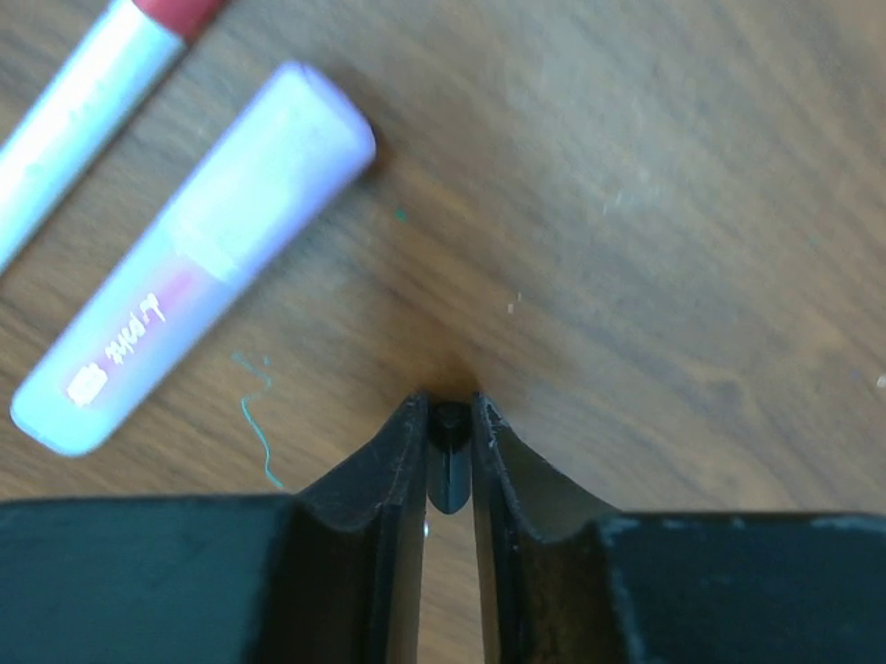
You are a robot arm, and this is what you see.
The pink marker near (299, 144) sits 11 centimeters from the camera.
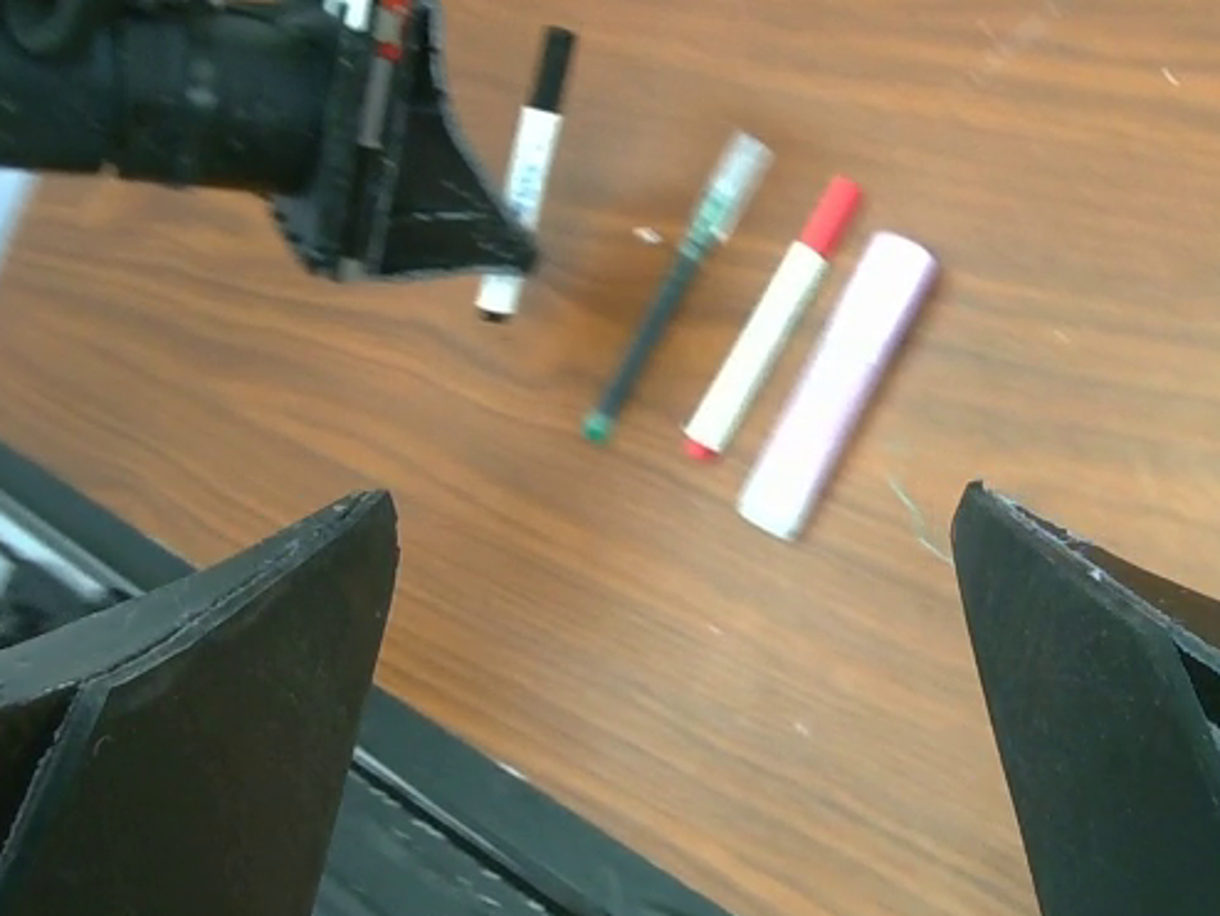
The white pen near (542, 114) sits 37 centimeters from the camera.
